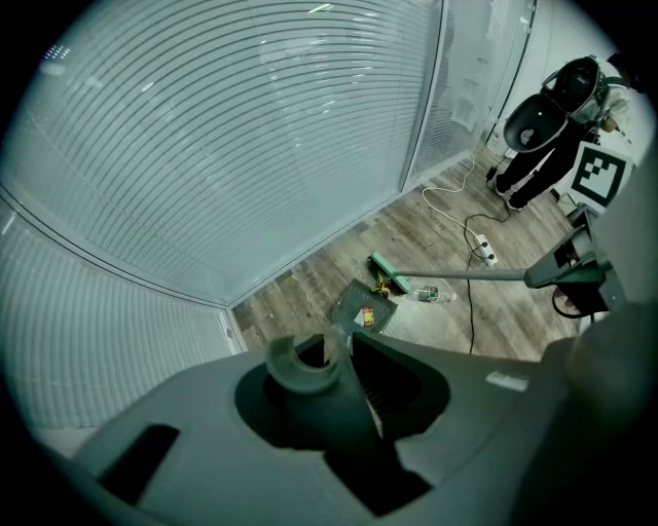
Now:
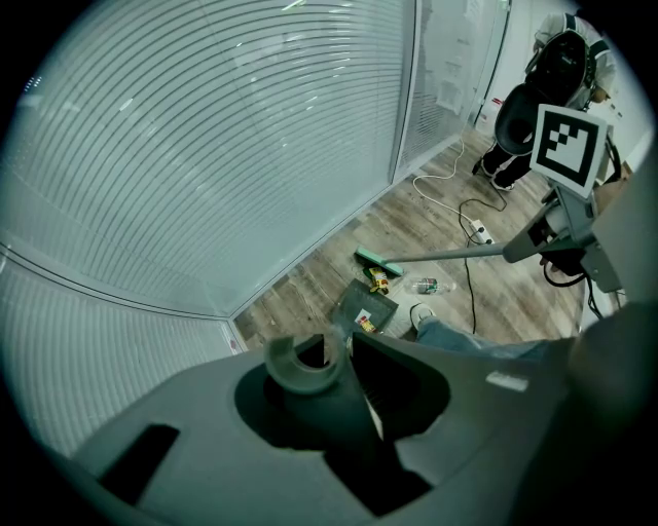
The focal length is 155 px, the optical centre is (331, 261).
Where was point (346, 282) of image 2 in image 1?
[349, 282]
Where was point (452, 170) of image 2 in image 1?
[461, 184]
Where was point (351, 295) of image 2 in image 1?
[350, 294]
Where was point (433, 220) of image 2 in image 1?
[438, 231]
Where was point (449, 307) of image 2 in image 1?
[448, 317]
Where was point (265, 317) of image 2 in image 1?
[264, 310]
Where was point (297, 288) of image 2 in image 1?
[300, 284]
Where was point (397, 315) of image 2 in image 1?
[396, 320]
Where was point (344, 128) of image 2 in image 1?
[363, 133]
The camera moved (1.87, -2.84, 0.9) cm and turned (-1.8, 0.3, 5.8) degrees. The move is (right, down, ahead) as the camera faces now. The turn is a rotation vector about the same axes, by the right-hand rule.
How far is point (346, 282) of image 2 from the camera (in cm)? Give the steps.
Match in image 1: (349, 282)
Lens distortion: small
With the camera's turn undone = (349, 282) rotated by (1.8, -0.3, -5.8) degrees = (350, 275)
Shift in y = 275 - 282 = -7 px, too small to triangulate
Estimated depth ~ 74.1 cm
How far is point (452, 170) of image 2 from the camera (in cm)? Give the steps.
Match in image 1: (461, 184)
Lens distortion: too large to triangulate
Estimated depth ~ 93.0 cm
